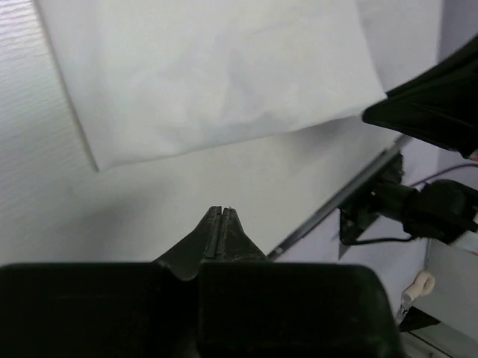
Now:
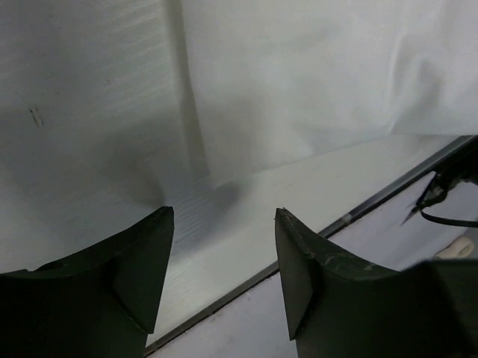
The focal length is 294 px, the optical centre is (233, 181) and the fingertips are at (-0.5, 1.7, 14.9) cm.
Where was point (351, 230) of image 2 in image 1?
[284, 261]
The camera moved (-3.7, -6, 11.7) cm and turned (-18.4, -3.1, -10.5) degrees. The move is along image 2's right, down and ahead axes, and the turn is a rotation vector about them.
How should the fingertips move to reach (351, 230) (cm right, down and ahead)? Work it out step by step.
In image 1: (284, 261)
Lens distortion: small
With the camera's turn undone = (284, 261) rotated by (18.4, 3.1, 10.5) degrees = (292, 175)
Shift in x = 292 - 351 = -59 px
Pixels from centre = 292 - 233 = 59 px
Depth = (focal length * move right - pixels from centre * move ahead) / shift = (294 * (-3.7) - 59 * 11.7) / (-59) = (-1087.8 - 690.3) / (-59) = -1778.1 / (-59) = 30.1 cm
Right of the camera = (x - centre x) * depth / focal length = (351 - 233) * 30.1 / 294 = 12.1 cm
Down from the camera = (y - centre y) * depth / focal length = (230 - 181) * 30.1 / 294 = 5.0 cm
Offset = (right, down, depth) - fingertips = (12.1, 5.0, 30.1) - (-0.5, 1.7, 14.9) = (12.6, 3.3, 15.2) cm
Between the fingers? no
